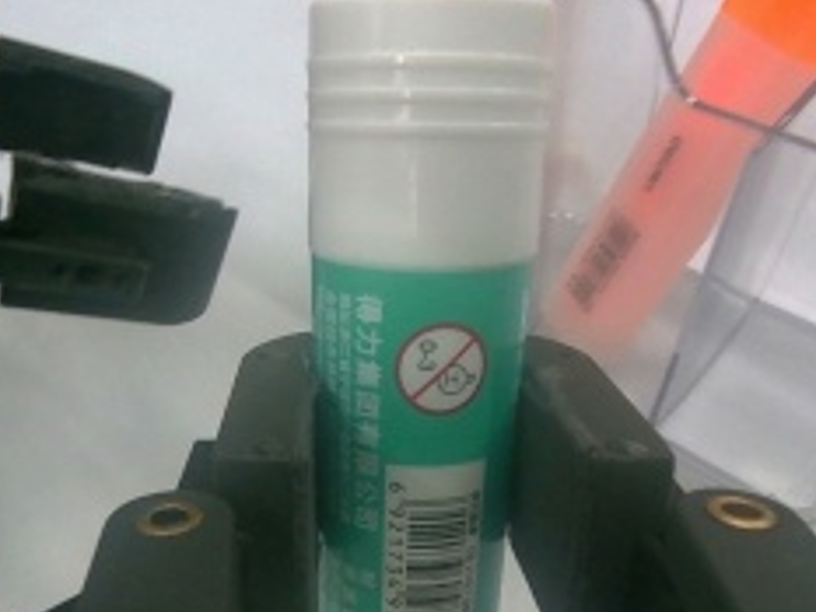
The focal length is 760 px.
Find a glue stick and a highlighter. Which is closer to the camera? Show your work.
Glue stick: at (425, 64), depth ≈ 7.8 cm
Highlighter: at (782, 29), depth ≈ 13.3 cm
Comparison: 7.8 < 13.3
Closer to the camera: glue stick
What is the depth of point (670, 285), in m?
0.148
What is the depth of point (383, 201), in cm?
8.4
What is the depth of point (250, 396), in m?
0.090
